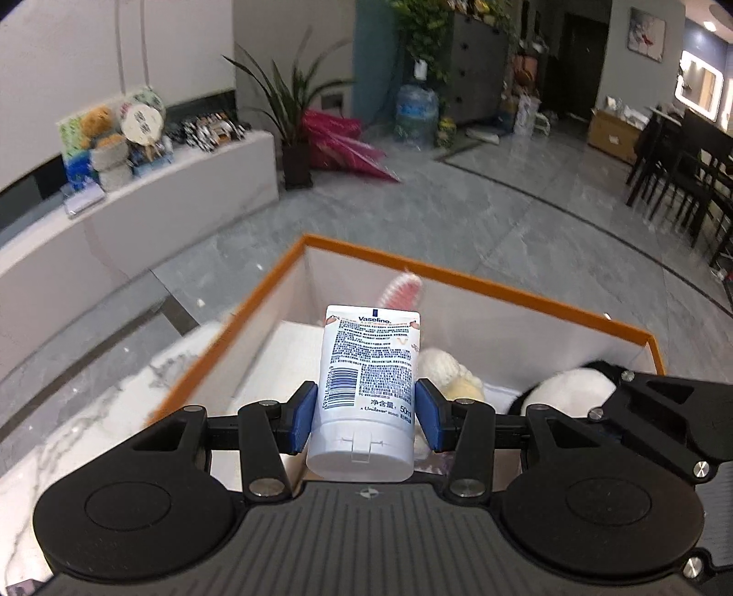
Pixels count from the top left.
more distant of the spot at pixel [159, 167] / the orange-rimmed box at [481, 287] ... spot at pixel [159, 167]
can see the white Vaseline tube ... Y
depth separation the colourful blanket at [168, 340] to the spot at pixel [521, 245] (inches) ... not in this picture
